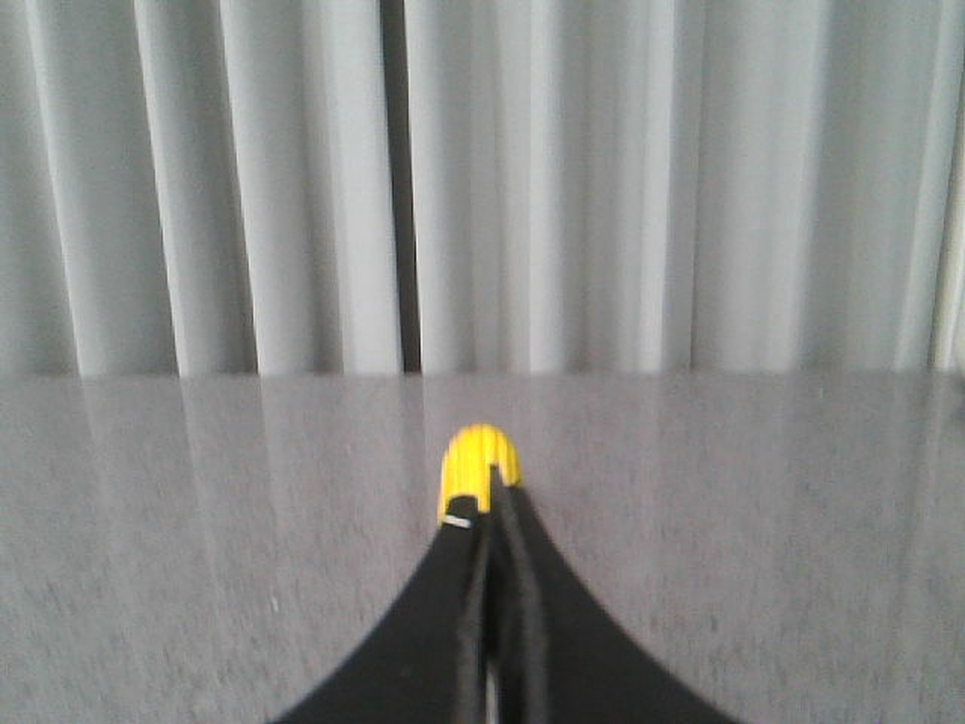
side-to-side offset of the corn from fingertips
I need it in centimetres. Just the number. Positive means right.
=> -0.5
how far ahead of the gripper tips is the corn along its axis
I need it in centimetres. Just the number.
=> 29.4
